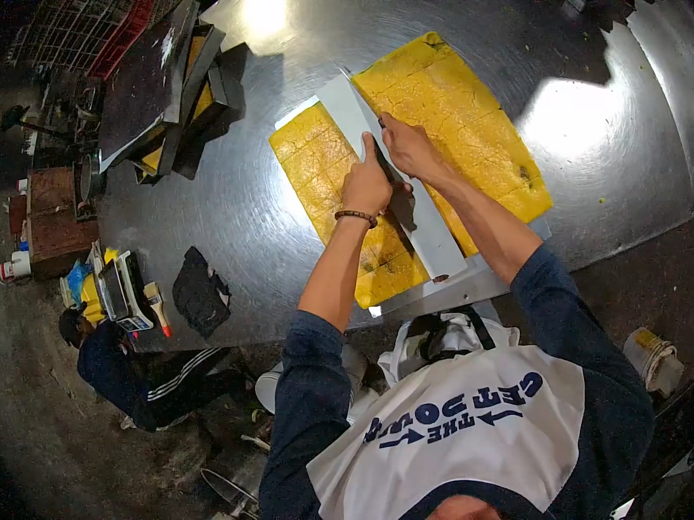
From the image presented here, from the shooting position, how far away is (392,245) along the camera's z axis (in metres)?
0.490

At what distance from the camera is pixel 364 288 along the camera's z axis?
1.699ft

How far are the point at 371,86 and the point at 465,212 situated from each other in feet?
1.041

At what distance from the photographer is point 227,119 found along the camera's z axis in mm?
569

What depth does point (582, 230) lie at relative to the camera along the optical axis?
37.7 cm

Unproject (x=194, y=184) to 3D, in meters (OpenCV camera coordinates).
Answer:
(-0.441, -0.216, 0.657)

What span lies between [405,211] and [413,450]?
1.201 feet

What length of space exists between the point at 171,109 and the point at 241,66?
8.97 inches

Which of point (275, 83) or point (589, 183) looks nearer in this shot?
point (589, 183)

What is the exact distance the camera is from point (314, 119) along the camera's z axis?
19.12 inches

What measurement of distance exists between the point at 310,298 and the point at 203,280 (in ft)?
1.680

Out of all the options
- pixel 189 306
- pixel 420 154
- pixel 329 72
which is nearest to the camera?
pixel 420 154

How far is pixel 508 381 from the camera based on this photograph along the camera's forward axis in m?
0.237

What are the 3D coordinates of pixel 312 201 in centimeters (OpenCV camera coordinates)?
(-6.9, -11.5, 52.0)

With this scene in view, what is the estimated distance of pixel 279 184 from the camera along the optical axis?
57.6 cm

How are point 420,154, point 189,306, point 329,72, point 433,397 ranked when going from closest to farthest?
point 433,397
point 420,154
point 329,72
point 189,306

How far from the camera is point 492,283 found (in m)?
0.482

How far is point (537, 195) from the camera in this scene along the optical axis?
0.386 m

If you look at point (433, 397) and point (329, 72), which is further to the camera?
point (329, 72)

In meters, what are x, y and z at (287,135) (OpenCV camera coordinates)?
(-0.126, -0.257, 0.504)

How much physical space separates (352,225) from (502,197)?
0.282m

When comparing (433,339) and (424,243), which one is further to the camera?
(433,339)

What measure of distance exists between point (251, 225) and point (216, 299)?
0.843 ft
